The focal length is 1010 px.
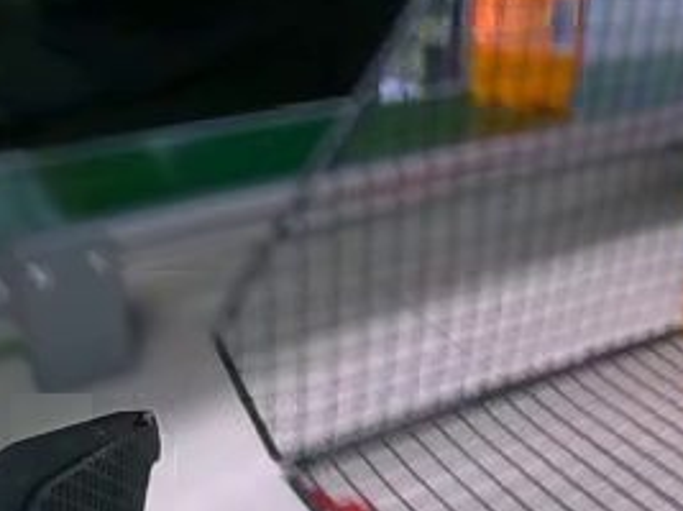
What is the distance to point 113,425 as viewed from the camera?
9.3 cm

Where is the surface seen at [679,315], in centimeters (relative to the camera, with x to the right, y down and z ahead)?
(16.8, 3.0, 49.4)

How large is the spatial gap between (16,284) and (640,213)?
356 millimetres

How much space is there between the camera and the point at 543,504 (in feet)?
1.212

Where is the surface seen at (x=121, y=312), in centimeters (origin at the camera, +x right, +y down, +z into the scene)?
(-9.4, 2.5, 44.1)

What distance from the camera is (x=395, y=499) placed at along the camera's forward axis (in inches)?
14.68

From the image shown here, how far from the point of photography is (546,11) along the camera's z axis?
561 mm

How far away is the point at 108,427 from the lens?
0.304ft

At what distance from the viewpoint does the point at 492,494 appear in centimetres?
37.6

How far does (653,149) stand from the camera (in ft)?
1.963

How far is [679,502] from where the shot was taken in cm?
36.9

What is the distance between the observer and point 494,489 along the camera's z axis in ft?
1.238

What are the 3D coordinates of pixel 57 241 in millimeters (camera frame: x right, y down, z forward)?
(-114, -5, 420)
